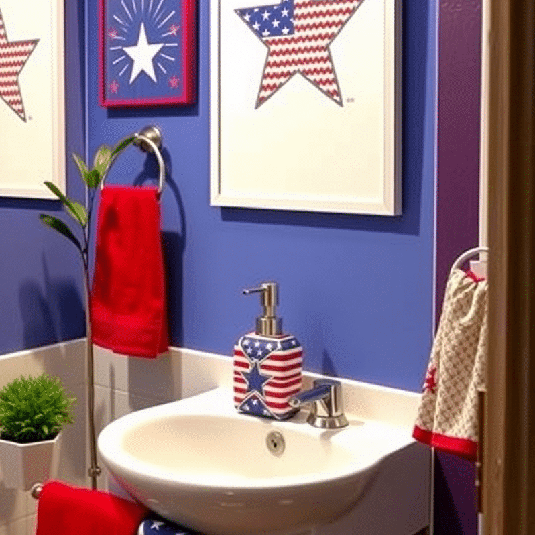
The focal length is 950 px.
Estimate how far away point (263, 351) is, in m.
1.843
